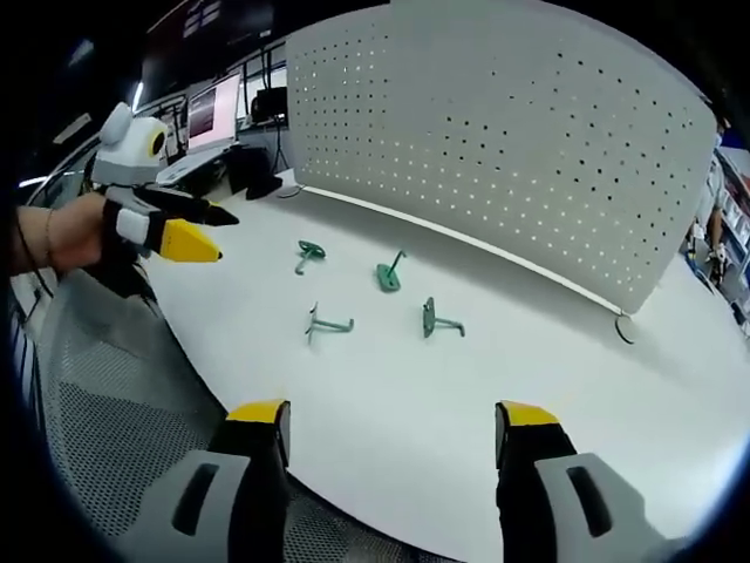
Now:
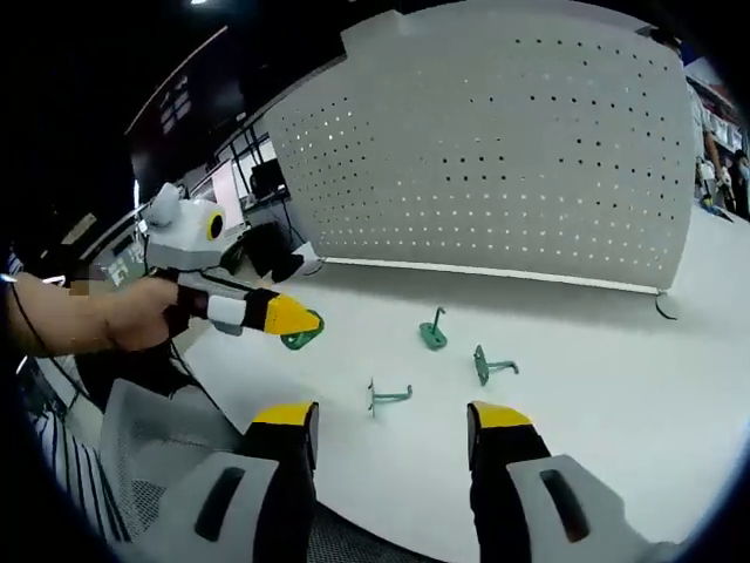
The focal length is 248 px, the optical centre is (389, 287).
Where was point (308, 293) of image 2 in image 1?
[277, 215]
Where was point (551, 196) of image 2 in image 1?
[541, 183]
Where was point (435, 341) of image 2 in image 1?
[388, 284]
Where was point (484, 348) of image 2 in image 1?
[435, 302]
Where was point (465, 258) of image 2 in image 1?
[440, 217]
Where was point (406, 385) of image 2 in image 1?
[348, 318]
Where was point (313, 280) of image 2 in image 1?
[285, 204]
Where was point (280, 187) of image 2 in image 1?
[280, 115]
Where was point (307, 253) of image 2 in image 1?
[287, 179]
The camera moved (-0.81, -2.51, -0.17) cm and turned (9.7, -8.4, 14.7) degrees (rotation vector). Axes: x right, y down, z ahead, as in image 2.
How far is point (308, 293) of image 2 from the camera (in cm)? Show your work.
In image 1: (277, 215)
Lens distortion: too large to triangulate
Estimated depth ≈ 46.9 cm
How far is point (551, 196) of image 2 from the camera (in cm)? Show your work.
In image 1: (541, 183)
Lens distortion: too large to triangulate
Estimated depth ≈ 24.9 cm
